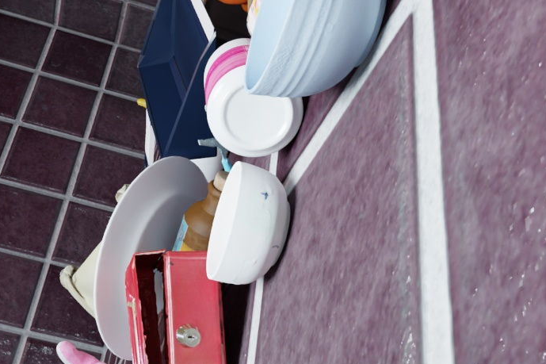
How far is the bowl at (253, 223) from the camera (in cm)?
63.3
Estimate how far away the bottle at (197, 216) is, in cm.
80.1
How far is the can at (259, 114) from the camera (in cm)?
72.9
